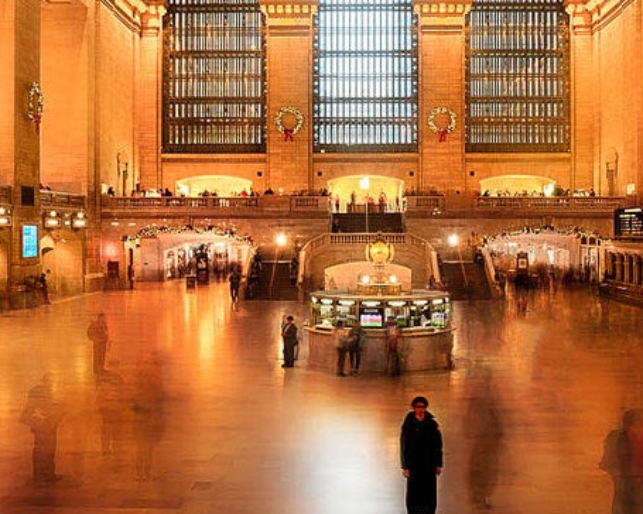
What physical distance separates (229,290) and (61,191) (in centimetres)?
751

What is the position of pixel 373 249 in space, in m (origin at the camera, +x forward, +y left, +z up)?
(31.73, -1.54, 0.25)

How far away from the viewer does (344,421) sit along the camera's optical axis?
41.3 ft

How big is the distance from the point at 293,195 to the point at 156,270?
20.5ft

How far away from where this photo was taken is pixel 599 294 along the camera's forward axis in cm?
3521

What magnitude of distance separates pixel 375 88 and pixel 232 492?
41489 millimetres

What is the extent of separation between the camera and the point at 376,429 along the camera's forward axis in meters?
12.1

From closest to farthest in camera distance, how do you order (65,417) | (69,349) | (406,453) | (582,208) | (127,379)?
(406,453)
(65,417)
(127,379)
(69,349)
(582,208)

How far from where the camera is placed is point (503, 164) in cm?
4885

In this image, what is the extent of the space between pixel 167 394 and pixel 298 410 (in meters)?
2.01

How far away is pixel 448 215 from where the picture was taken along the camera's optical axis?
40300 millimetres

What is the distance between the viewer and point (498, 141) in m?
49.0

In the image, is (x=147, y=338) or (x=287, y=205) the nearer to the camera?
(x=147, y=338)

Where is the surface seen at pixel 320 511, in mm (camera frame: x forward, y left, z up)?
(8712, 7, -1974)

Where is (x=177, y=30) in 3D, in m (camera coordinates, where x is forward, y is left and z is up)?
(49.47, 6.71, 10.54)

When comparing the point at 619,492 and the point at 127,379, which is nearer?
the point at 619,492

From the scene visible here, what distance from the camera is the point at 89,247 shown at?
38740 millimetres

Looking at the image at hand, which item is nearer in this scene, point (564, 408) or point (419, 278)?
point (564, 408)

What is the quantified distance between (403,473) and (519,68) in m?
41.3

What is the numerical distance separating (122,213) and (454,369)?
25.9 metres

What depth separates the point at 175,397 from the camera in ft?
46.2

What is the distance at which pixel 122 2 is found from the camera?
144ft

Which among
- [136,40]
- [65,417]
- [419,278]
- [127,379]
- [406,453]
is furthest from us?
[136,40]
